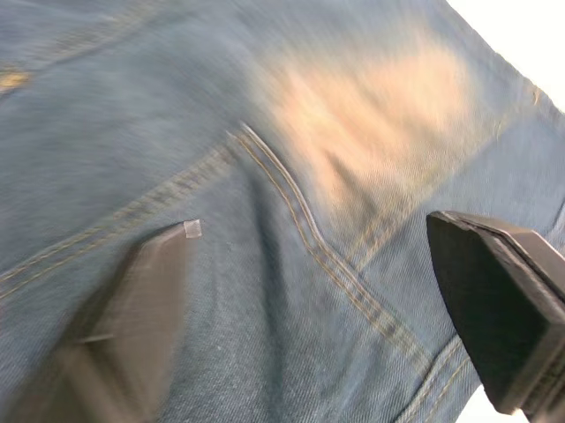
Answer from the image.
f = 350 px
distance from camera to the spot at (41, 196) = 14.2 centimeters
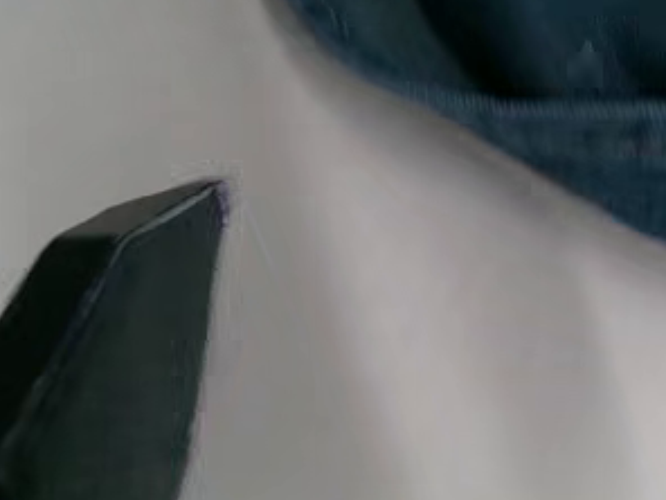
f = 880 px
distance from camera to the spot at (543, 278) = 20.0 centimeters
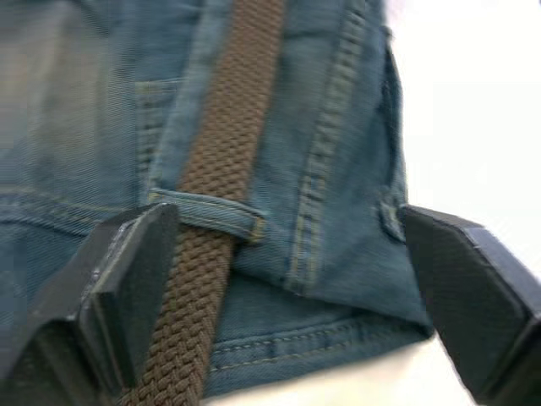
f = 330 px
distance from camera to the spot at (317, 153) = 16.0 centimeters
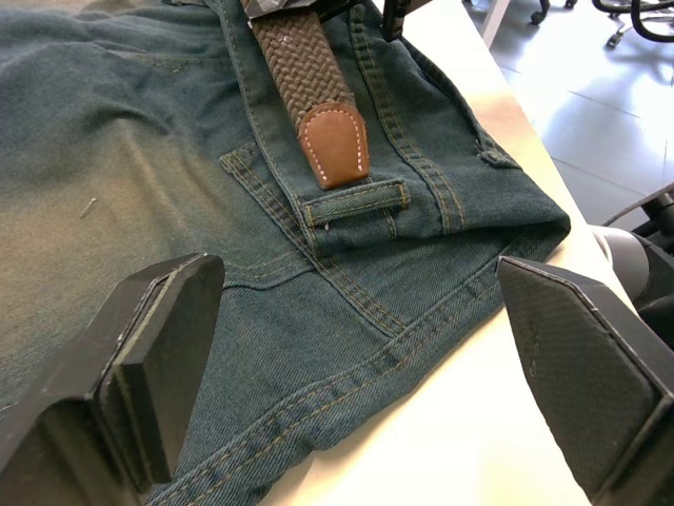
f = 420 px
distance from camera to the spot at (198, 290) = 8.2 centimeters
